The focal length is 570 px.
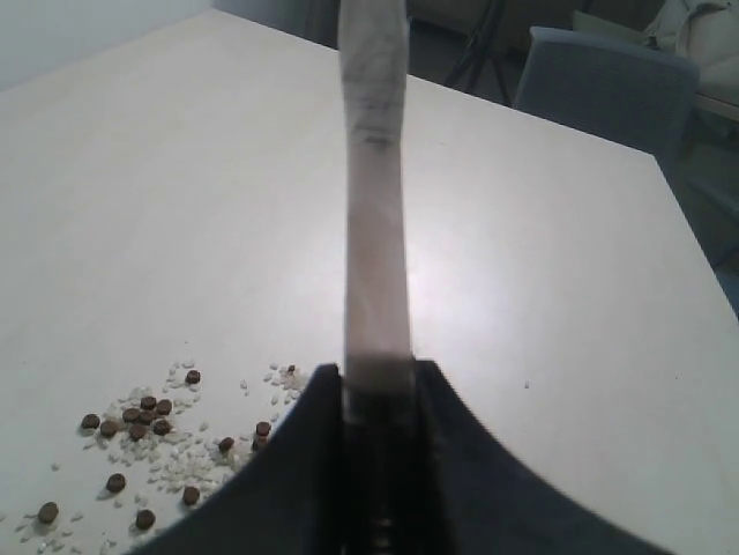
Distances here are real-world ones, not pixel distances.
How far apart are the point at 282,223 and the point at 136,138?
0.165 meters

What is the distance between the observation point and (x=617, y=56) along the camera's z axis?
1.080 meters

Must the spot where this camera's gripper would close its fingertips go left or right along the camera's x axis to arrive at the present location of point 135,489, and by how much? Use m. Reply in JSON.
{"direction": "left", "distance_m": 0.107}

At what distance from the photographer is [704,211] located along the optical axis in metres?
1.266

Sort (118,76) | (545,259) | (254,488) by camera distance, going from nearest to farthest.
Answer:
(254,488) → (545,259) → (118,76)

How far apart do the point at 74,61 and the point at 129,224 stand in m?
0.289

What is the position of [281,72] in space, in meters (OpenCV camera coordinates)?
(-0.110, -0.229, 0.728)

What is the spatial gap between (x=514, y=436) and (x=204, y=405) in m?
0.182

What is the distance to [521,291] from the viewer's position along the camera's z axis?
468 millimetres

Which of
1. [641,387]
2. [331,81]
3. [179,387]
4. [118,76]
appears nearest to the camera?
[179,387]

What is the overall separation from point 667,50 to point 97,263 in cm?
135.5

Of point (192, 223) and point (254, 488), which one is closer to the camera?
point (254, 488)

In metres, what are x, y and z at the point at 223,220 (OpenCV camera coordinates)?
(-0.113, -0.025, 0.444)

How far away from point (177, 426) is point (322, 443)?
235 millimetres

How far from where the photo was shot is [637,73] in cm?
110.9

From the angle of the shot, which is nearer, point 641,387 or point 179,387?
point 179,387

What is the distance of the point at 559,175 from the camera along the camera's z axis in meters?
0.688

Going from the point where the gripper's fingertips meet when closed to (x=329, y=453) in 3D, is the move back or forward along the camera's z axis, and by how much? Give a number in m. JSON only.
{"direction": "back", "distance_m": 0.035}

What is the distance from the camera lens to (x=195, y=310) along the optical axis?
0.360m

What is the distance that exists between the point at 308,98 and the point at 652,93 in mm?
790

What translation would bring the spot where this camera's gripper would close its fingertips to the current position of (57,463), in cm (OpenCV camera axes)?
(-14.3, 6.4, 14.3)

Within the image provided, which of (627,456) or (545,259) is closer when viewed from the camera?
(627,456)

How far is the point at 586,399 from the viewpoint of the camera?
1.262ft

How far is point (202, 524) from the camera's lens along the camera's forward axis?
0.215ft

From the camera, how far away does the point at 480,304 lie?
1.441ft

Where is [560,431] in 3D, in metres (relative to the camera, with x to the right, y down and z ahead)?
(0.120, 0.111, 0.355)

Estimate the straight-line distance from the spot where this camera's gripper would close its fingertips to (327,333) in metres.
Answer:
0.255
